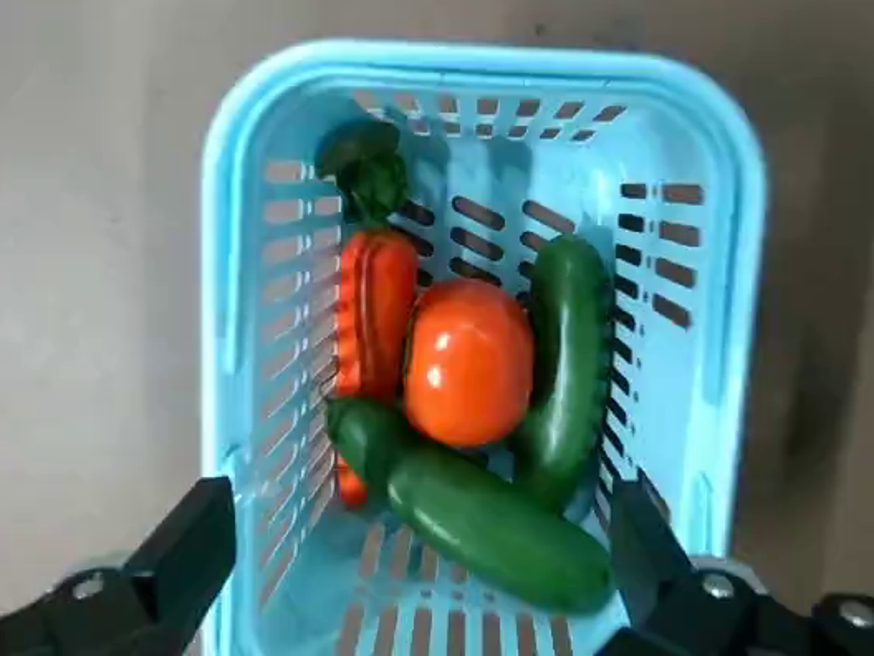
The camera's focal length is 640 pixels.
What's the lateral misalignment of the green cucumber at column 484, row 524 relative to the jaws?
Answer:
0.019 metres to the right
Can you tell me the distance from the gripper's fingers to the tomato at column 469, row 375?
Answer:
approximately 0.159 metres
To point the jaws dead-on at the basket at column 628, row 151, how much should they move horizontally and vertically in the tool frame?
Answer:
0.087 metres to the right, 0.089 metres up
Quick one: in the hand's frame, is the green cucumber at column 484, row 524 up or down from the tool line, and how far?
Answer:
0.094 metres down
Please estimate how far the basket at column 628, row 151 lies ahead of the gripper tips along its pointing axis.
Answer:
approximately 0.161 metres
